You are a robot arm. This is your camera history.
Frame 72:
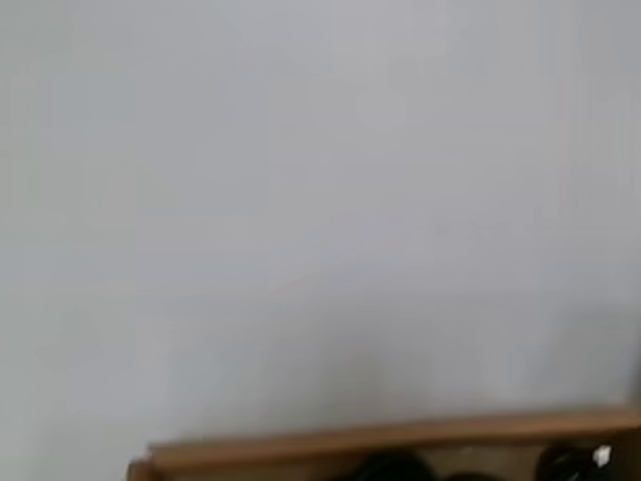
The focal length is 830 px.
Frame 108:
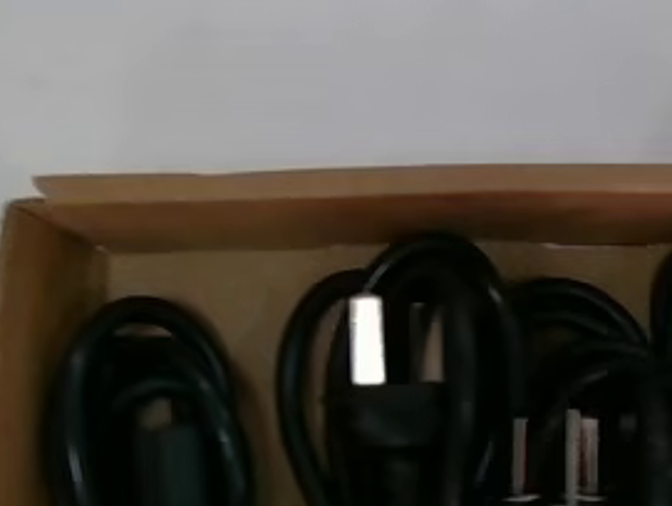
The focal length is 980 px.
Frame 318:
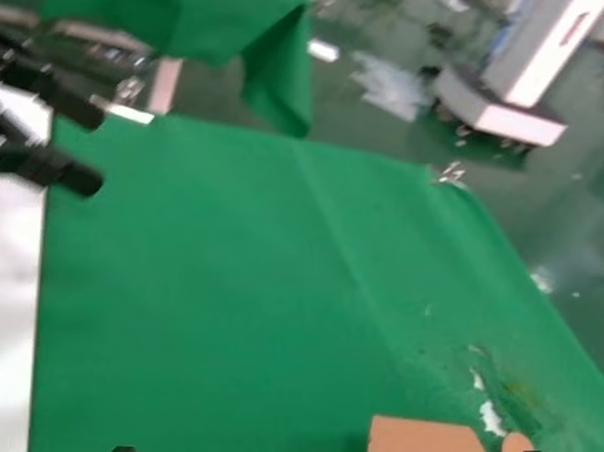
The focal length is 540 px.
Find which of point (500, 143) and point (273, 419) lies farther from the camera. point (500, 143)
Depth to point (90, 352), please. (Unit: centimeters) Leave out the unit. 38.7
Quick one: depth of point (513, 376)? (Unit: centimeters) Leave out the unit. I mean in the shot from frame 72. 34.2
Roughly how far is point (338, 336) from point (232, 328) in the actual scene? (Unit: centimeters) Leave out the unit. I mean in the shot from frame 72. 4.3
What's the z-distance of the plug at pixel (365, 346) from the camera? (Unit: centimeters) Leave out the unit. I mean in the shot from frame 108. 22.9
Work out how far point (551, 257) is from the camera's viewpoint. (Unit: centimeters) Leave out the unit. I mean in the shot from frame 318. 234.3
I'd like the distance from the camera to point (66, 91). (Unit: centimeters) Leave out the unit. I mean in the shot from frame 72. 36.8
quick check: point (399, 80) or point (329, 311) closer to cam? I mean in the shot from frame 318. point (329, 311)
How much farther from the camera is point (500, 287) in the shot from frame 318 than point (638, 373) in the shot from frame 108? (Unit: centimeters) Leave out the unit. 46.1
